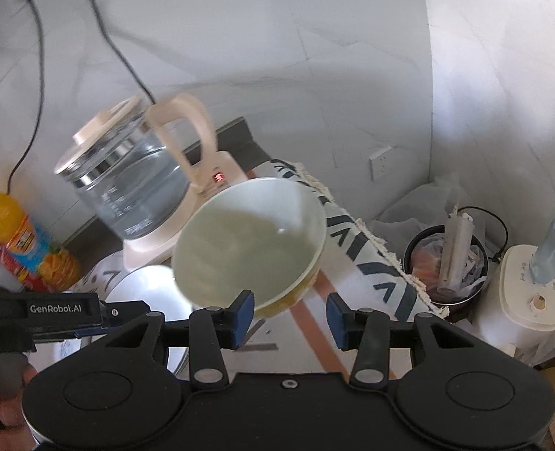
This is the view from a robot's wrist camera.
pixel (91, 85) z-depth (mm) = 319
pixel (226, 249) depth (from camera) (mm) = 299
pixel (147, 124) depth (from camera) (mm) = 282
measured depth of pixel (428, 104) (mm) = 636
